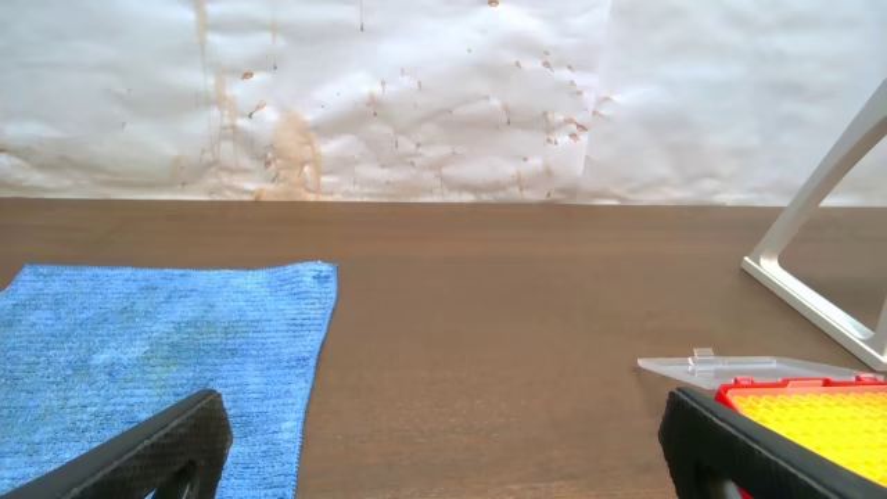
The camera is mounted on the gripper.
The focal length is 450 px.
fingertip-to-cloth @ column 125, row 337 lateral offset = Left: 10 inches.
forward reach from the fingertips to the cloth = 8 inches.
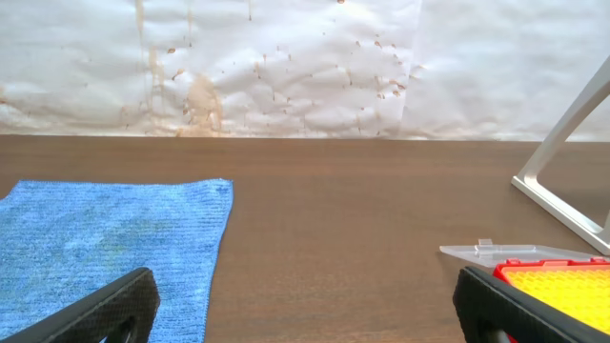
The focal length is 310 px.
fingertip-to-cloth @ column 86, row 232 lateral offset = Left: 10 inches.
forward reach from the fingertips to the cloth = 8 inches.
